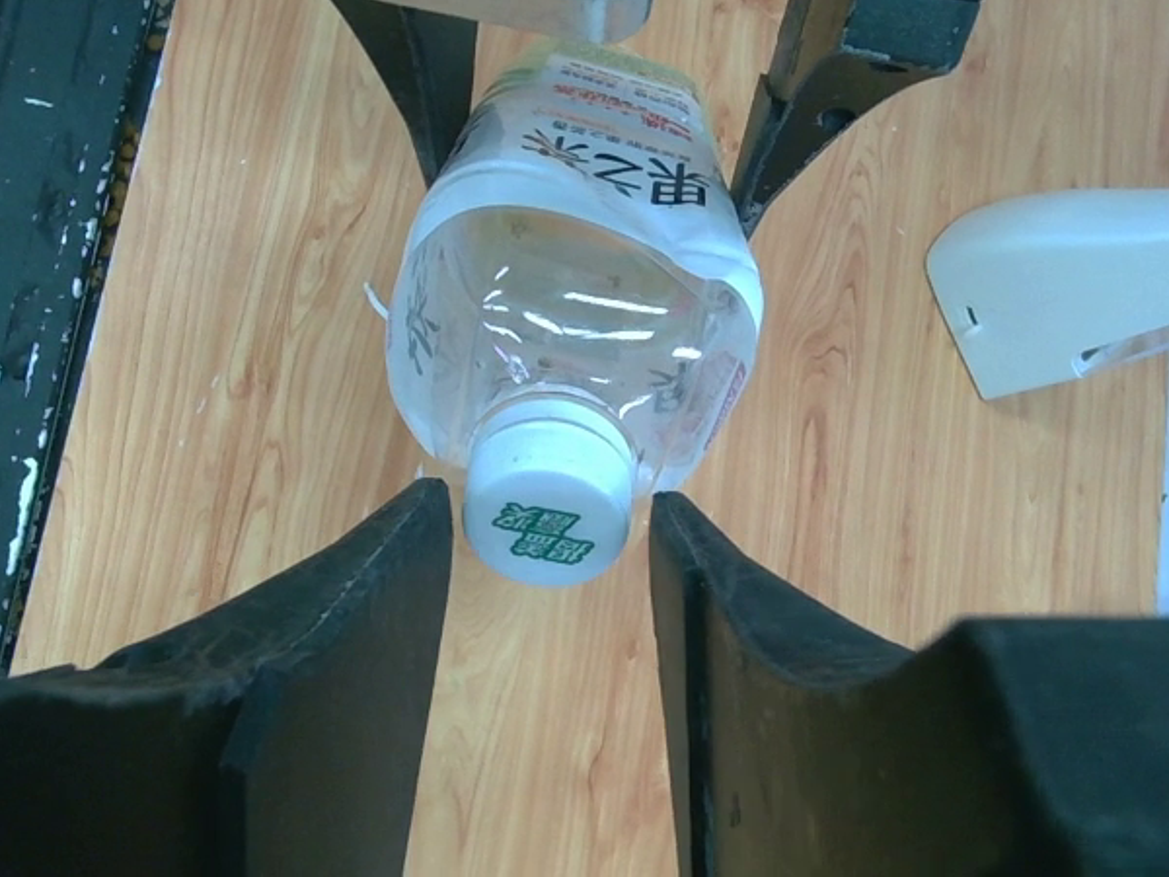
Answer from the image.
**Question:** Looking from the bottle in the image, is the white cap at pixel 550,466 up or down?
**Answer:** down

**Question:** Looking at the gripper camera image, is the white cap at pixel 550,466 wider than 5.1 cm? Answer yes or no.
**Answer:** no

